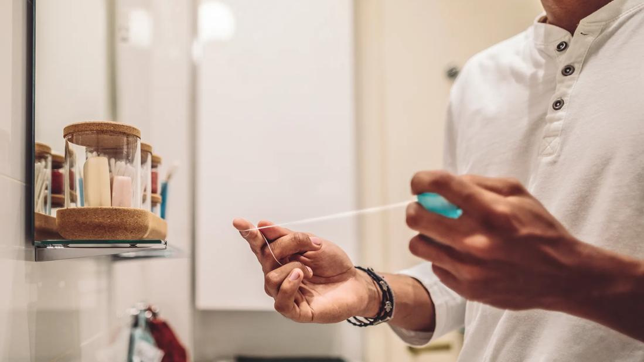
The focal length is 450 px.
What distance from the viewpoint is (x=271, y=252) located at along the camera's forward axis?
0.49 m

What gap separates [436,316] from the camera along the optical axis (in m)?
0.67

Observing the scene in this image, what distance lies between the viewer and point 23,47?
52 cm

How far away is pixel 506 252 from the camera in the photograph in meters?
0.31

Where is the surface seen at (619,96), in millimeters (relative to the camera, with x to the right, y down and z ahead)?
(325, -92, 490)

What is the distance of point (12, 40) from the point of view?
0.49 meters

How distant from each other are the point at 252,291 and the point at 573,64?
2.99 feet

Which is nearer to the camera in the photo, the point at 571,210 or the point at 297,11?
the point at 571,210

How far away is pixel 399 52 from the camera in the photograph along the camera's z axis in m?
1.31

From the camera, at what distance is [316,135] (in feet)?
3.95

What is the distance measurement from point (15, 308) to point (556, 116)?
65 centimetres

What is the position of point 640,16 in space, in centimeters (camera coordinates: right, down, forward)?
(36, -19, 51)

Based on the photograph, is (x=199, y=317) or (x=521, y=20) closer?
(x=521, y=20)

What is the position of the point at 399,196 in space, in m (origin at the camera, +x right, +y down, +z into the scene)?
(0.22, 0.04, 1.28)

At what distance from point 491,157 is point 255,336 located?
0.95 metres

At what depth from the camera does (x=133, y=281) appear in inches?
40.6

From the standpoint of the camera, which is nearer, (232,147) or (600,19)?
(600,19)

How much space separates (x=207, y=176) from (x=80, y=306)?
1.77 feet

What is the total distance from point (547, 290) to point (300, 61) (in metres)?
1.00

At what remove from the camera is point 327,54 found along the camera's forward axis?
1.21 metres

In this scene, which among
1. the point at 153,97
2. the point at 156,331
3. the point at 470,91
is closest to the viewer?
the point at 470,91

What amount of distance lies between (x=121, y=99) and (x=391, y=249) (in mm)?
808

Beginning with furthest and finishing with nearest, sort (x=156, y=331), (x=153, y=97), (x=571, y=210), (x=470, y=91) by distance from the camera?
(x=153, y=97)
(x=156, y=331)
(x=470, y=91)
(x=571, y=210)
